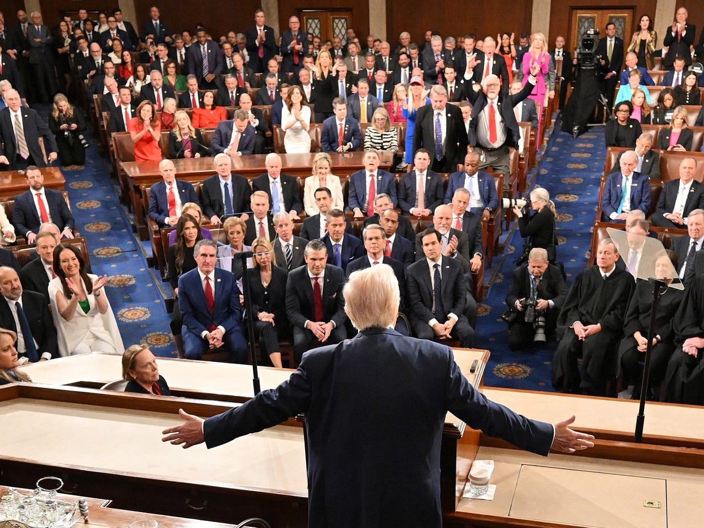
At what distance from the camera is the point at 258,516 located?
2668 millimetres

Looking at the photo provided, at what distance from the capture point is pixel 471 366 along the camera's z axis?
10.2ft

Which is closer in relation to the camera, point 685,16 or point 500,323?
point 500,323

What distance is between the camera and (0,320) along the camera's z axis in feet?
16.1

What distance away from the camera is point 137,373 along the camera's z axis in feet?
11.1

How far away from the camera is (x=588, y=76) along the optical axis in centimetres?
1086

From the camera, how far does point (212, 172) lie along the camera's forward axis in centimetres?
718

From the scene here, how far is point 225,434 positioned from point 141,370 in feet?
3.93

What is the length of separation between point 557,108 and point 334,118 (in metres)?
5.02

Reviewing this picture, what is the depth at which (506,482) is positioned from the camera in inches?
104

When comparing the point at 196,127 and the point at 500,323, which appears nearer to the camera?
the point at 500,323

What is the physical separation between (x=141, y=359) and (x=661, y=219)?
15.7 feet

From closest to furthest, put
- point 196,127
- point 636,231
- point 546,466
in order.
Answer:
point 546,466, point 636,231, point 196,127

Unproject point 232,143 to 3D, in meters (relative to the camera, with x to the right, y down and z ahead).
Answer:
(-1.25, -1.26, 8.13)

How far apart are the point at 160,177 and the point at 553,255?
3.61 meters

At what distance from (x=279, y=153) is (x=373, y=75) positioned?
265cm

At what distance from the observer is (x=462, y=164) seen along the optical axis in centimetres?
737

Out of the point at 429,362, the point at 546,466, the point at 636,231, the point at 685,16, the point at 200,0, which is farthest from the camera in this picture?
the point at 200,0

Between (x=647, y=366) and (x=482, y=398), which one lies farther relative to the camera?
(x=647, y=366)

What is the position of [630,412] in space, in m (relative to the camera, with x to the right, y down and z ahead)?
(1.11, 0.59, 3.06)

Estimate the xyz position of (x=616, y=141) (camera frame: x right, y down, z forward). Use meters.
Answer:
(2.77, -1.28, 8.06)

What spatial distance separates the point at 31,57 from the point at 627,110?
853 centimetres

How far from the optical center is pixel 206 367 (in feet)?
12.4
